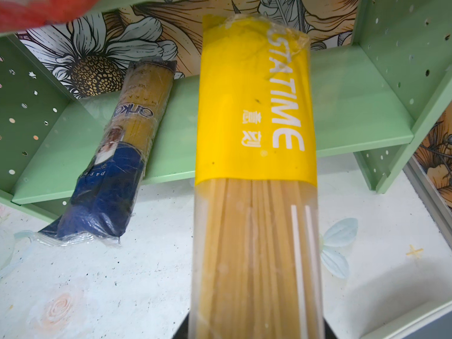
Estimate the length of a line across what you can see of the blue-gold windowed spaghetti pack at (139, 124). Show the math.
Actual size ≈ 28.0 cm
Edges: (76, 242), (174, 60)
Apparent size = √((174 − 76)² + (242 − 60)²) = 207 px
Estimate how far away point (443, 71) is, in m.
0.178
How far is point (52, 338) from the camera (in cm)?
27.7
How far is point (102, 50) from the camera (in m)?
0.343
